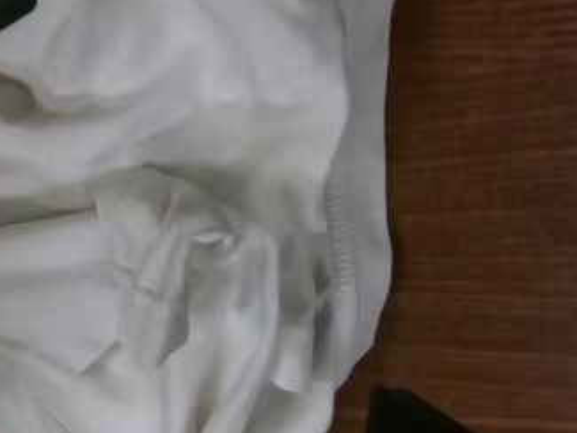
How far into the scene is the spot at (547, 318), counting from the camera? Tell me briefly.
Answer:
8.0 inches or so.
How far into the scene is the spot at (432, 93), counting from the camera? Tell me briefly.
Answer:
7.2 inches or so.
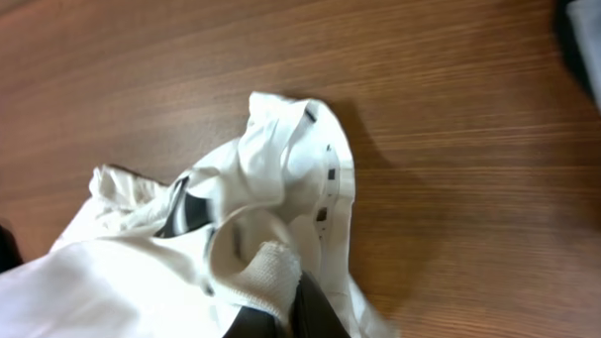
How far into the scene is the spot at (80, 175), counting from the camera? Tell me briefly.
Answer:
14.7 inches or so.
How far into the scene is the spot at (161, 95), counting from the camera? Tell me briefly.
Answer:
12.5 inches or so.
